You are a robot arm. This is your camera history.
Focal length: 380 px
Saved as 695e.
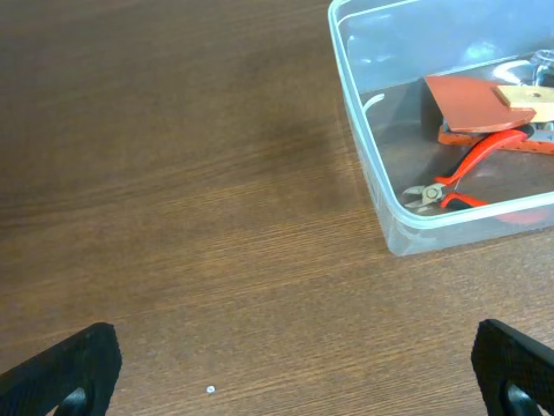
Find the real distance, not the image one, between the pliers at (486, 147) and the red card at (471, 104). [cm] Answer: 4.0 centimetres.
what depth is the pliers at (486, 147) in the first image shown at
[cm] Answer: 28.2 centimetres.
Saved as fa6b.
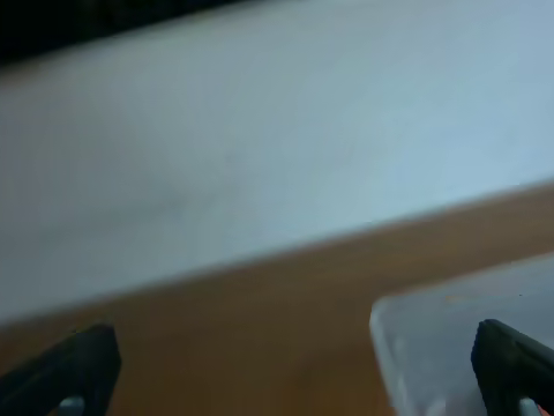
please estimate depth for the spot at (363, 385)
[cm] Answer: 34.9 centimetres.
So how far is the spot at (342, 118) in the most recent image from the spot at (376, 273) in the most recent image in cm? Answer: 25.3 centimetres.
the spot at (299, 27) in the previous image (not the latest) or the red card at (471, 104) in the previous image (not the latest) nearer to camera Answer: The red card at (471, 104) in the previous image (not the latest).
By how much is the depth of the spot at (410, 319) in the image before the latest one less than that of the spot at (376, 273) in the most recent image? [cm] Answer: 25.8 centimetres.
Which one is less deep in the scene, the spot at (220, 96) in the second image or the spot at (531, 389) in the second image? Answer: The spot at (531, 389) in the second image.
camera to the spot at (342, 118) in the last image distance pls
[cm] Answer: 60.4 centimetres.
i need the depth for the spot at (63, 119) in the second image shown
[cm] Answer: 59.9 centimetres.
